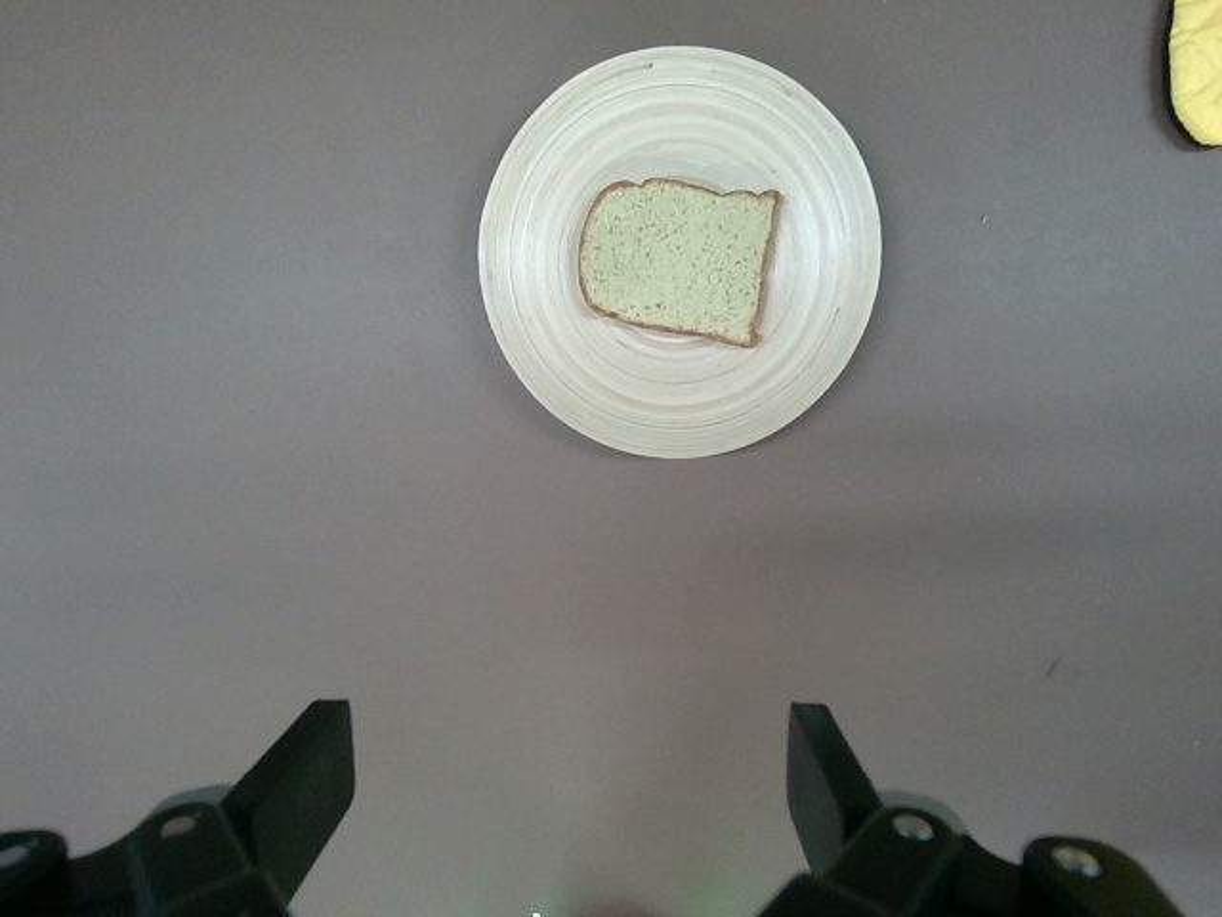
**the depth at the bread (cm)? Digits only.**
56.7

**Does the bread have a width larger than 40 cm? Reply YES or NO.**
NO.

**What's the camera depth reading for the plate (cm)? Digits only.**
59.0

